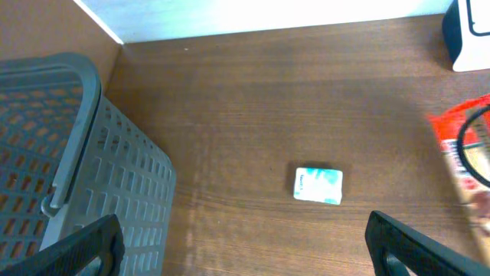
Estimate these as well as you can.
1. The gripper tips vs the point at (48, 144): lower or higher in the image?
The gripper tips are lower in the image.
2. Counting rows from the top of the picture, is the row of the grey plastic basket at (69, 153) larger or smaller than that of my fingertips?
The row number is smaller for the grey plastic basket at (69, 153).
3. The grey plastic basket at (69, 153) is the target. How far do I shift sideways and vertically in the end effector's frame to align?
Shift 165 mm to the left and 42 mm down.
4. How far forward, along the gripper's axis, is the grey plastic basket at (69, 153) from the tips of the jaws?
About 130 mm, forward only.
